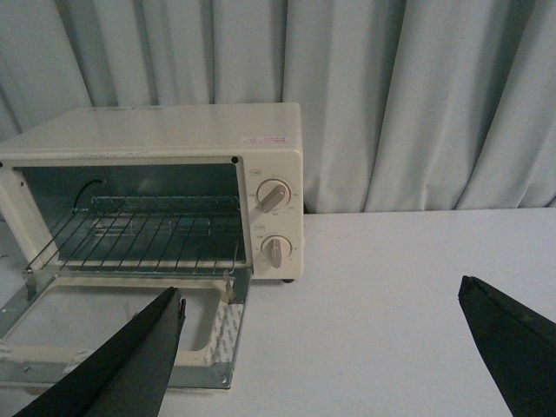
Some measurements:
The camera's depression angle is 31°.
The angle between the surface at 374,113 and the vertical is 1°.
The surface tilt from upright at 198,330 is 89°.
